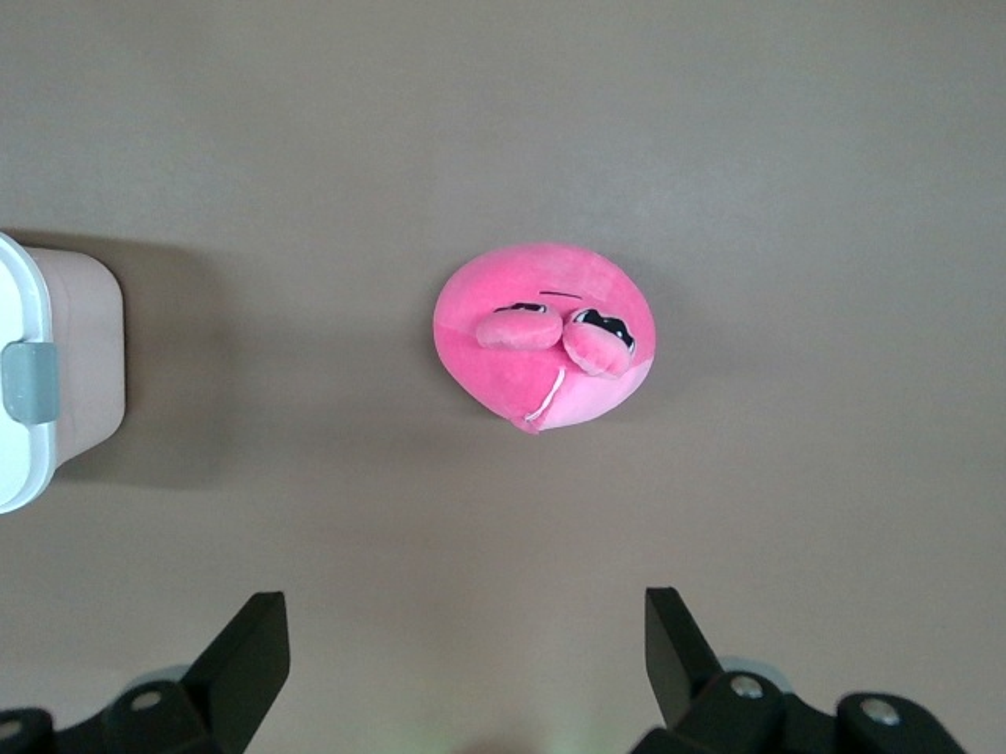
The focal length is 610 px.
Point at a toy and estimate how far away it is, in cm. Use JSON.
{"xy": [546, 333], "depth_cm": 42.0}
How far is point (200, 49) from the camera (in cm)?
56.4
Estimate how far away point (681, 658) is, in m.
0.12
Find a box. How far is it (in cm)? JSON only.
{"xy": [55, 379], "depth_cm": 48.9}
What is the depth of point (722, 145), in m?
0.56
